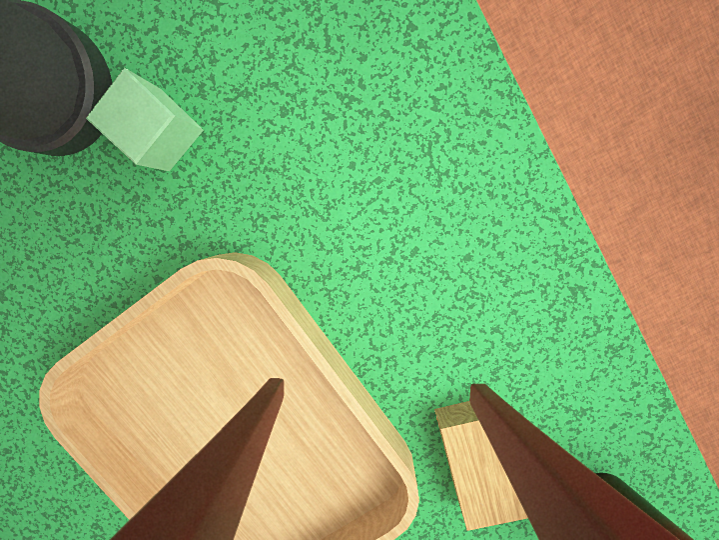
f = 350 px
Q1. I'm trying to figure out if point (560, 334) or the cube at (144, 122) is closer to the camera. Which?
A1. the cube at (144, 122)

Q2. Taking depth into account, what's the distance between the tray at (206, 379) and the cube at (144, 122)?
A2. approx. 7.2 inches

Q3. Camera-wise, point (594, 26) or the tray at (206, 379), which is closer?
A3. the tray at (206, 379)

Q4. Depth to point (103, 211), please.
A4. approx. 9.9 inches

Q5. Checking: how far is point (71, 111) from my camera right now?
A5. approx. 8.6 inches

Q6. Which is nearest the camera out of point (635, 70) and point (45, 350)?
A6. point (45, 350)

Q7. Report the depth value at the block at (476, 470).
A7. approx. 9.8 inches

